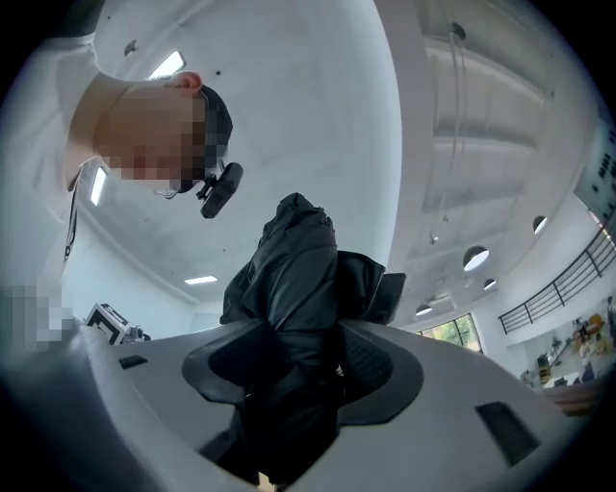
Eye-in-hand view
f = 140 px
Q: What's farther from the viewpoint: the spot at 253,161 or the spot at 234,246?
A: spot at 234,246
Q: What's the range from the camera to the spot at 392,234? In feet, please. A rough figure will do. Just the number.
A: 4
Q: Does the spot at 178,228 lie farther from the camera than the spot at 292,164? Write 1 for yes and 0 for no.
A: 1
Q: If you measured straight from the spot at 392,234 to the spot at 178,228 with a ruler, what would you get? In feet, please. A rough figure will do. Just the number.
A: 13
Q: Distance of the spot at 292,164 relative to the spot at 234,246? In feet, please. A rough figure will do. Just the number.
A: 7
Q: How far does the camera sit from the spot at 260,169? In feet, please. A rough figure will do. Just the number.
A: 7
